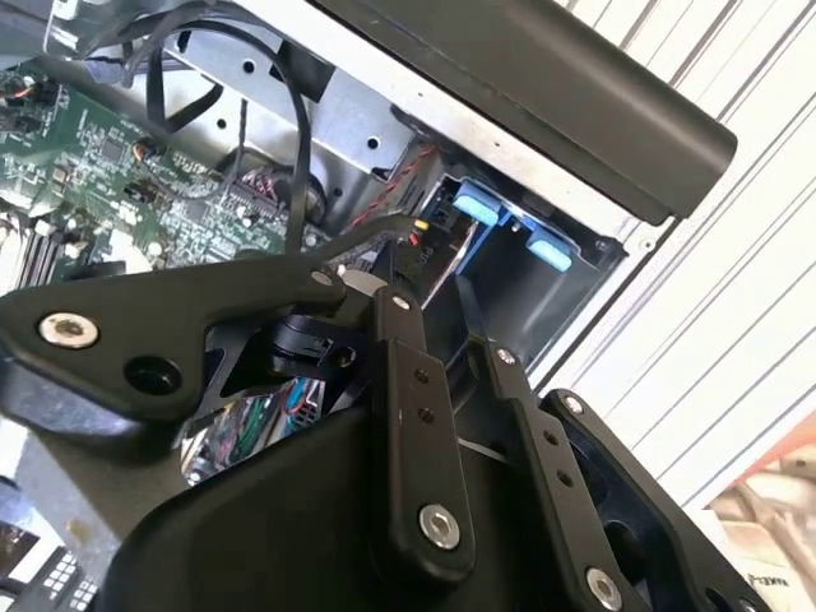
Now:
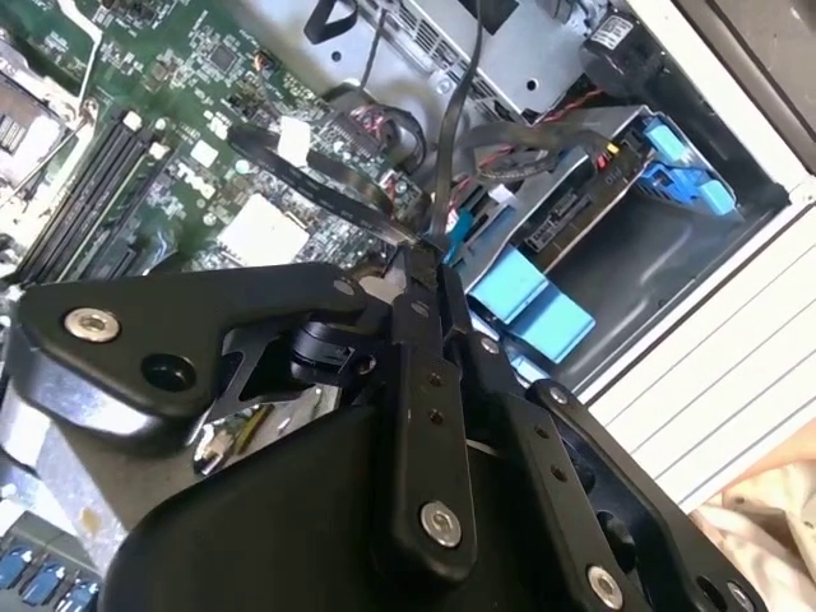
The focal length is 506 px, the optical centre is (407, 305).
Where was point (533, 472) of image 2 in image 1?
on the gripper
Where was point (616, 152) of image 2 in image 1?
[426, 227]
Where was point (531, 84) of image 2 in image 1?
[372, 143]
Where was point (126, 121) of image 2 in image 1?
[37, 229]
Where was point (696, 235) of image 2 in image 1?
[568, 280]
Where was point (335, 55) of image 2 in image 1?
[220, 122]
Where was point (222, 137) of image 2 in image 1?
[132, 222]
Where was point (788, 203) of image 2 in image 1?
[625, 252]
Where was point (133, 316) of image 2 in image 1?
on the gripper
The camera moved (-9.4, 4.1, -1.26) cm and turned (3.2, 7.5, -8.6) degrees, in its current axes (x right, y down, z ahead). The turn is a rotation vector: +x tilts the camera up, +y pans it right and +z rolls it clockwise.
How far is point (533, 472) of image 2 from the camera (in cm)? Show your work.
Match in image 1: it moves with the camera, so can't triangulate
Depth by eye ≈ 8.2 cm
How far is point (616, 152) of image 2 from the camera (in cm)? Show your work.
Match in image 1: (426, 227)
Lens distortion: small
Without the rotation = (426, 227) rotated by (-3.2, -7.5, 8.6) degrees = (369, 254)
Parallax in x = 369 - 616 = -247 px
Pixels from centre = 369 - 407 = -38 px
Depth = (focal length · move right - pixels from centre · move ahead) / parallax = (506 · (-9.4) - (-38) · (-1.26)) / (-247) = (-4756.4 - 47.88) / (-247) = -4804.28 / (-247) = 19.5 cm
